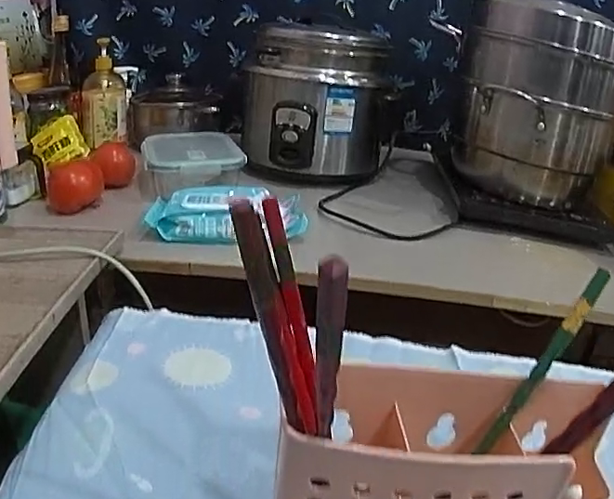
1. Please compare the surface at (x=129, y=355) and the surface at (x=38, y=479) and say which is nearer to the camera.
the surface at (x=38, y=479)
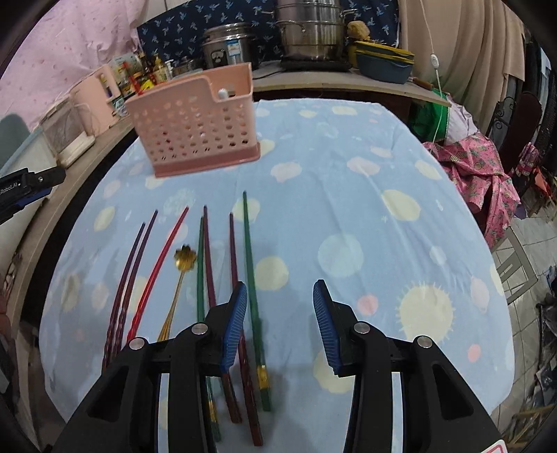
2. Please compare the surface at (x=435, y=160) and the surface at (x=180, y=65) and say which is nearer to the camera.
the surface at (x=435, y=160)
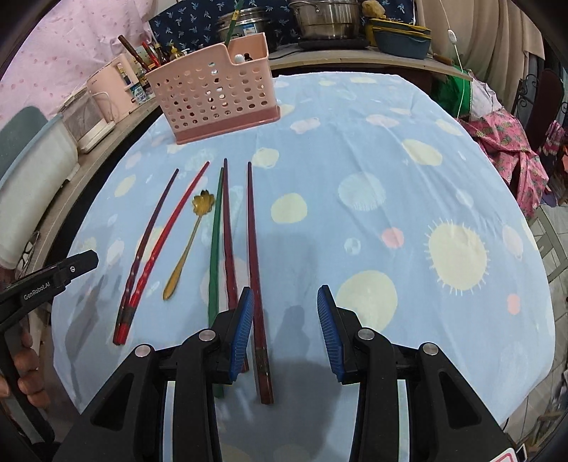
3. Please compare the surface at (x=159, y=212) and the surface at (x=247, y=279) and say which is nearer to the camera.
the surface at (x=247, y=279)
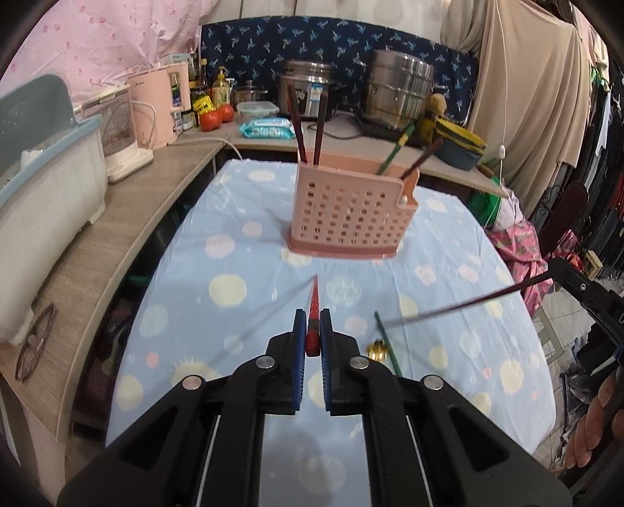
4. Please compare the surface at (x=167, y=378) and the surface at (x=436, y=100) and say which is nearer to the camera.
the surface at (x=167, y=378)
